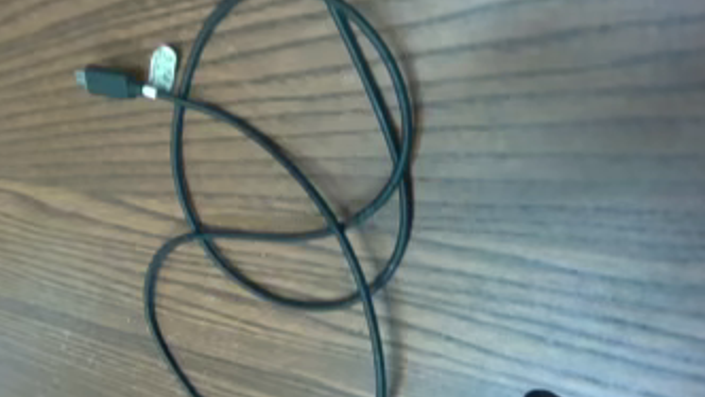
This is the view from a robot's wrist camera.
- Which is nearer to us in this shot, the spot at [468, 232] or the spot at [302, 344]? Format: JSON
- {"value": "spot at [468, 232]"}
- Now find how far the spot at [302, 344] is from the spot at [183, 234]. Answer in cm. Format: JSON
- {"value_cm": 6.9}
- Find the distance between the spot at [98, 387] and the camera. Answer in cm. Format: JSON
- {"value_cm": 35.8}
- What's the depth of the spot at [175, 71] in this frame? Answer in cm. Format: JSON
- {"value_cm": 26.8}
